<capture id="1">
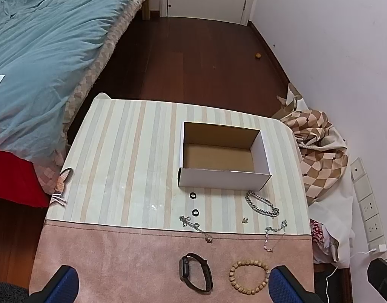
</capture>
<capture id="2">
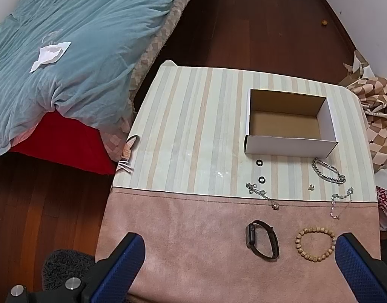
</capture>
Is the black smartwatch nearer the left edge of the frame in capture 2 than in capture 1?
No

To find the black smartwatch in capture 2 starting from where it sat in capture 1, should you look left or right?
Right

